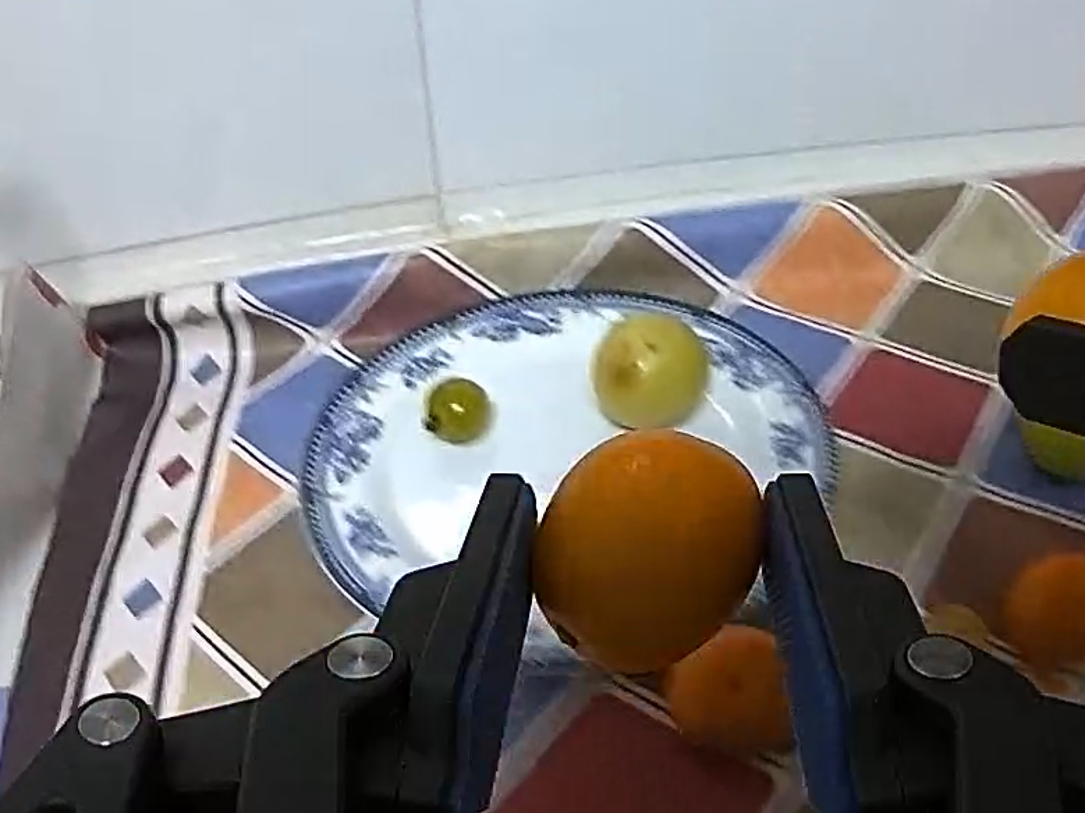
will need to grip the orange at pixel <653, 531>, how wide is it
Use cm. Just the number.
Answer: 3.5
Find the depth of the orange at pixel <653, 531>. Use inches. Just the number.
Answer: 4.3
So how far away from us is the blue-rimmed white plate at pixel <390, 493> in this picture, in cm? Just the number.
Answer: 32.4
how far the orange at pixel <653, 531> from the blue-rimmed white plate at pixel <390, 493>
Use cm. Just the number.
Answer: 24.3
